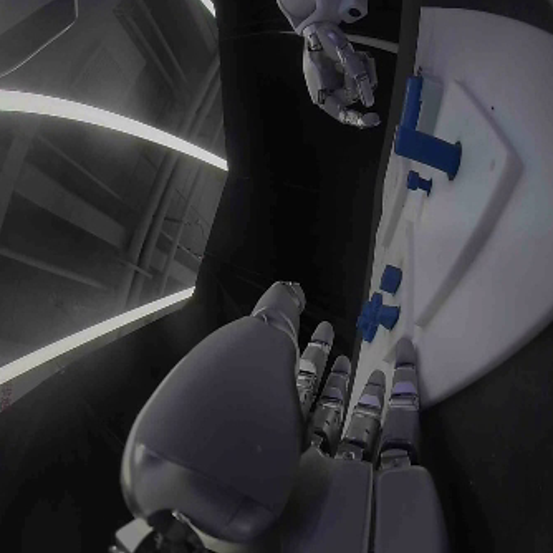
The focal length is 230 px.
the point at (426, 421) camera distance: 9 centimetres
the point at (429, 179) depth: 13 centimetres
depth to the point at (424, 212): 14 centimetres
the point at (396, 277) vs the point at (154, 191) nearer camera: The point at (396, 277)
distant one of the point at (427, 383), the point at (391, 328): The point at (391, 328)
